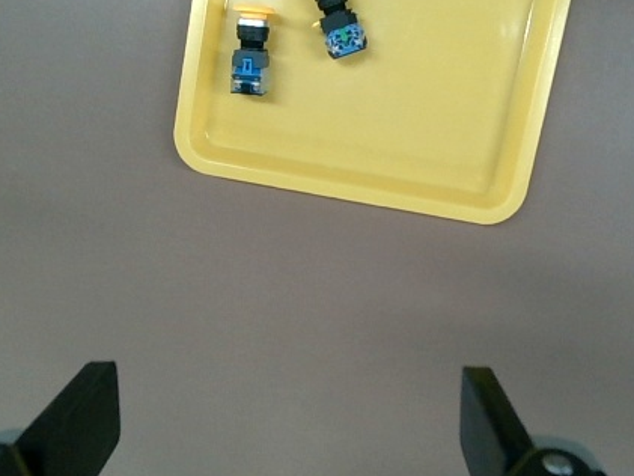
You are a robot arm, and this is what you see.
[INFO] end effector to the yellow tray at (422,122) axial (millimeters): 407
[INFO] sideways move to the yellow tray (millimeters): right: 100
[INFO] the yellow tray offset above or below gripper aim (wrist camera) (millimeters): up: 55
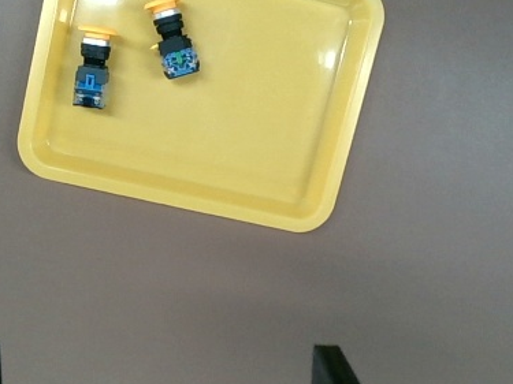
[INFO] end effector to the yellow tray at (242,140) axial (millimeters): 413
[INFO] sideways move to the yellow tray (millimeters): right: 64
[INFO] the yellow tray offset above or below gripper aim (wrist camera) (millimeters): up: 37
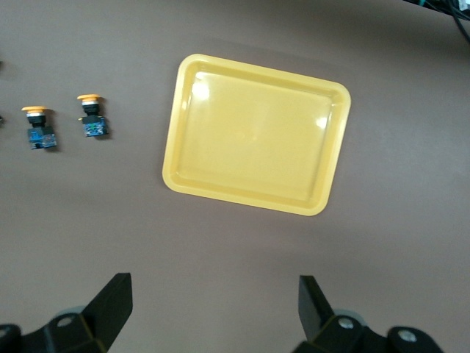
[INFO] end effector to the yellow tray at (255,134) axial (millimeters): 425
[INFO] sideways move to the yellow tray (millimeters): right: 52
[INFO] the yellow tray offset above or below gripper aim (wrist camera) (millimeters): up: 99
